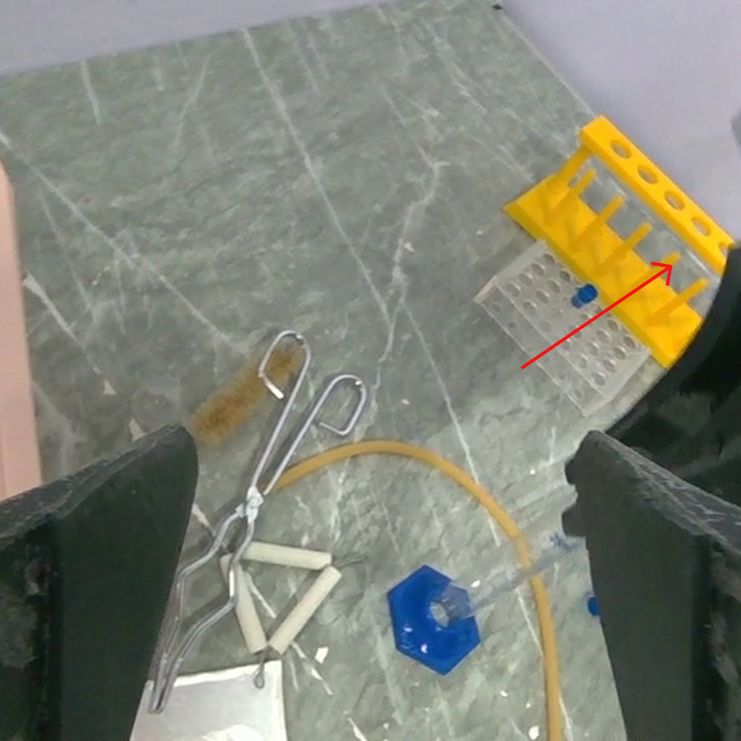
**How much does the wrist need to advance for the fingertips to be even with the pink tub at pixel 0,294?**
11 cm

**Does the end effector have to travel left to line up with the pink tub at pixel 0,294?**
yep

